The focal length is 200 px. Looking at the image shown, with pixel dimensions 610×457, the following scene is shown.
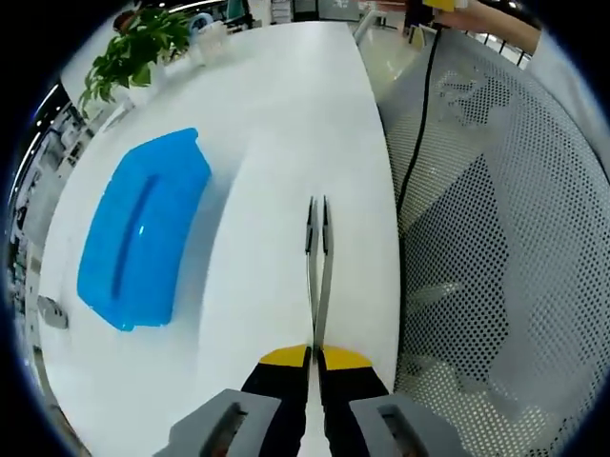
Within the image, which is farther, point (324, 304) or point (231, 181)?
point (231, 181)

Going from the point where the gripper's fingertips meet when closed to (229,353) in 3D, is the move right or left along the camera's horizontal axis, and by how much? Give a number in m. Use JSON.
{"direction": "left", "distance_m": 0.066}

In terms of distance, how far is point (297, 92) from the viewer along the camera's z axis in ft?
0.720

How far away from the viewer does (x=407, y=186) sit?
6.82 inches

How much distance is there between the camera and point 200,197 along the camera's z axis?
0.164 m

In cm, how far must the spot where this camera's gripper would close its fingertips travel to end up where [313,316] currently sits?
1.9

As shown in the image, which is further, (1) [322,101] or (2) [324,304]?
(1) [322,101]

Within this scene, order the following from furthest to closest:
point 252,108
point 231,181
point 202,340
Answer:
point 252,108
point 231,181
point 202,340

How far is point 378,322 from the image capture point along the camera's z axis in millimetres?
126

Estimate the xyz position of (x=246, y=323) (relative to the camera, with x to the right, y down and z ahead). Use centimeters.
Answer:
(-4.8, 5.4, 12.9)

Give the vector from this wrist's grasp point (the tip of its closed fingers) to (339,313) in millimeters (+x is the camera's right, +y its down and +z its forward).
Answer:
(13, -14, 14)

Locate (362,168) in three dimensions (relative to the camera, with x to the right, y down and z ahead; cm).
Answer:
(4.3, -7.2, 16.8)

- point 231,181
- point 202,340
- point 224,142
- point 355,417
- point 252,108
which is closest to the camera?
point 355,417

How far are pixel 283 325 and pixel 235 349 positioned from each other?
0.041m

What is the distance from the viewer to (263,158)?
0.176m

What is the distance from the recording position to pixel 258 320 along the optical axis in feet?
0.424

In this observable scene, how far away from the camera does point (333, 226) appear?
0.150m

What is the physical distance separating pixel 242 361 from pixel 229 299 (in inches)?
1.84

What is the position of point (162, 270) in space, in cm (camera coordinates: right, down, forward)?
(-11.7, 1.8, 12.1)

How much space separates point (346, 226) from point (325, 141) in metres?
0.096

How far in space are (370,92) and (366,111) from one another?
0.207 feet

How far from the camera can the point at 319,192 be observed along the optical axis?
160 mm

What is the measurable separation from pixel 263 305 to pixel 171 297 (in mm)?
83

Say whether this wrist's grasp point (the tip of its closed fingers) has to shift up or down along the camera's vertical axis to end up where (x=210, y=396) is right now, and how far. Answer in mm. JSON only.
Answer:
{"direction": "down", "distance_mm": 58}

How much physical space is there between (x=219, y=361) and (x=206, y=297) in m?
0.050

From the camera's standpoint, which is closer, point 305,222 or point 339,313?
point 339,313

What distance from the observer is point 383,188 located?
6.30 inches
